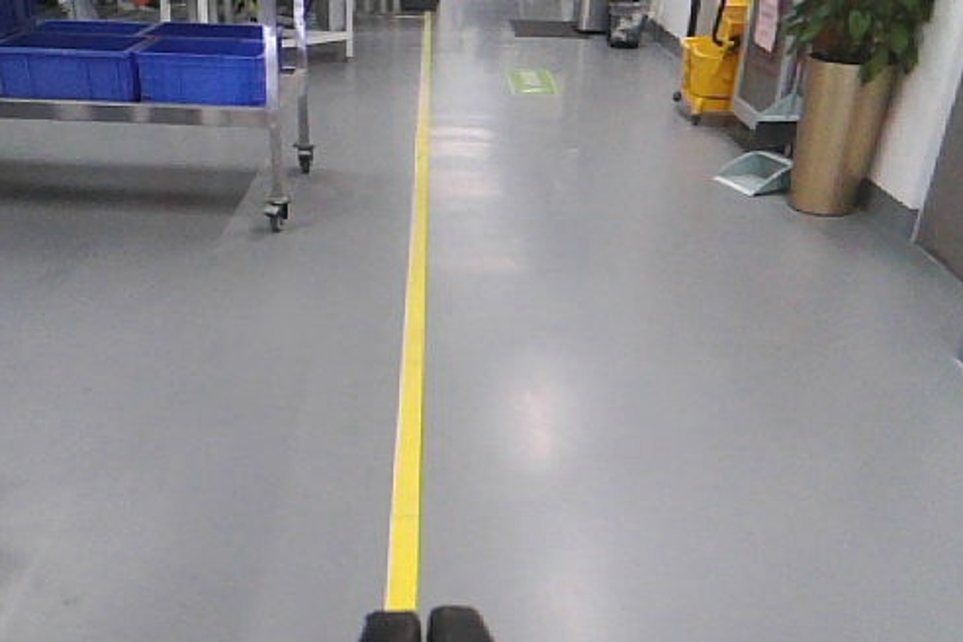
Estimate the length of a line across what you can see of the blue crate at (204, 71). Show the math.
Real size ≈ 40.0 cm
Endpoints: (139, 71), (263, 71)
Size in pixels = 263 - 139 = 124 px
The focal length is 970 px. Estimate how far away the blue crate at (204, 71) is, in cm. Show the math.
Distance = focal length * real size / size in pixels = 970 * 40.0 / 124 = 312.9 cm
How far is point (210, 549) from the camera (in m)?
1.773
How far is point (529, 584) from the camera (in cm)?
171.5
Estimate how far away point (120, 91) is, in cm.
314.2
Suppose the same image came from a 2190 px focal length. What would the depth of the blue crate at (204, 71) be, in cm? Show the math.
Distance = focal length * real size / size in pixels = 2190 * 40.0 / 124 = 706.5 cm
